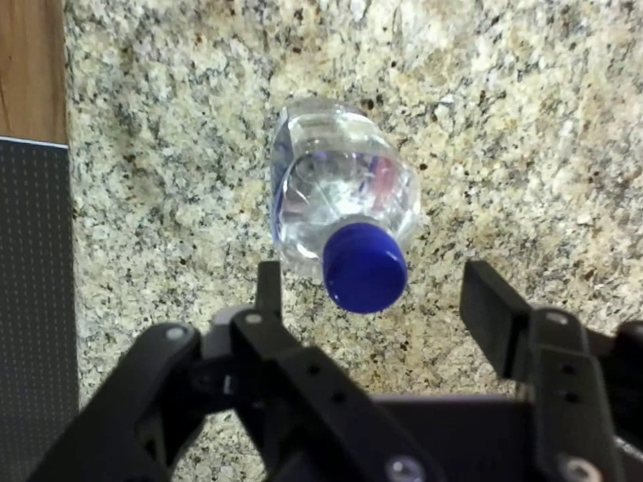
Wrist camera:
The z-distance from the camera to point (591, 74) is 337 mm.
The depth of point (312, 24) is 304 mm.
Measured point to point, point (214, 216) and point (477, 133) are 194 mm apart.
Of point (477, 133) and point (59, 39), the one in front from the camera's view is point (477, 133).
